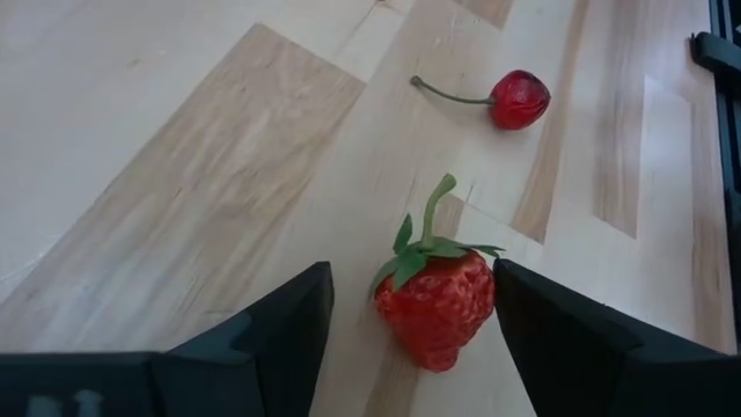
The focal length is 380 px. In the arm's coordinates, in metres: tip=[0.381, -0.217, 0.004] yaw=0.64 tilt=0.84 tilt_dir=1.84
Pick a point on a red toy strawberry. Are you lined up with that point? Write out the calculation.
Red toy strawberry: pixel (438, 304)
Spot straight below the gripper: (408, 277)
Offset right in the image ≈ -0.001 m
Offset up in the image ≈ -0.011 m
Image right, in the arm's axes = (cos(yaw), sin(yaw)) = (cos(0.64), sin(0.64)) = (0.802, 0.597)
Image up, in the arm's axes = (-sin(yaw), cos(yaw)) = (-0.597, 0.802)
Move = offset right * image right + offset up * image up = -0.001 * (0.802, 0.597) + (-0.011) * (-0.597, 0.802) = (0.006, -0.009) m
New position = tip + move = (0.381, -0.217) + (0.006, -0.009) = (0.387, -0.226) m
Distance to move = sqrt(0.006^2 + (-0.009)^2) = 0.011 m
Lined up (within 0.02 m)? 0.011 < 0.02, so yes
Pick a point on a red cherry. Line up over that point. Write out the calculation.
Red cherry: pixel (519, 99)
Spot straight below the gripper: (408, 277)
Offset right in the image ≈ 0.045 m
Offset up in the image ≈ 0.070 m
Image right, in the arm's axes = (cos(yaw), sin(yaw)) = (cos(0.64), sin(0.64)) = (0.802, 0.597)
Image up, in the arm's axes = (-sin(yaw), cos(yaw)) = (-0.597, 0.802)
Move = offset right * image right + offset up * image up = 0.045 * (0.802, 0.597) + 0.070 * (-0.597, 0.802) = (-0.006, 0.083) m
New position = tip + move = (0.381, -0.217) + (-0.006, 0.083) = (0.375, -0.134) m
Distance to move = sqrt((-0.006)^2 + 0.083^2) = 0.083 m
Lined up to begin with (within 0.02 m)? 0.083 >= 0.02, so no
